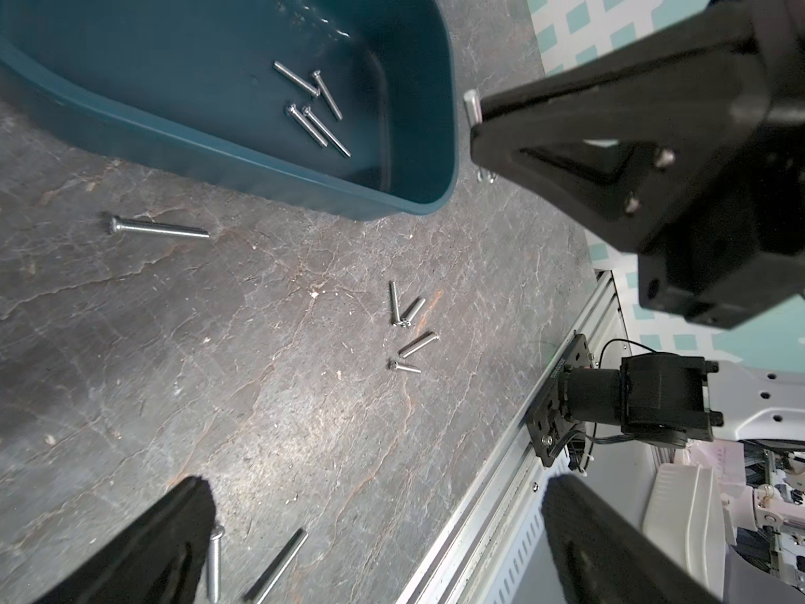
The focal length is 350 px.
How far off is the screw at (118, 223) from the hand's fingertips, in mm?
About 158 mm.
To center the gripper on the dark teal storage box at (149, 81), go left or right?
Left.
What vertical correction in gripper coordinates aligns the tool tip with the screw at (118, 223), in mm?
46 mm up.
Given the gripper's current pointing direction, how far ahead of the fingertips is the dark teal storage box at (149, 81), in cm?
About 14.2 cm.
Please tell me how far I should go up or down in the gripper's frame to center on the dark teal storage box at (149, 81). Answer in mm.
102 mm up.
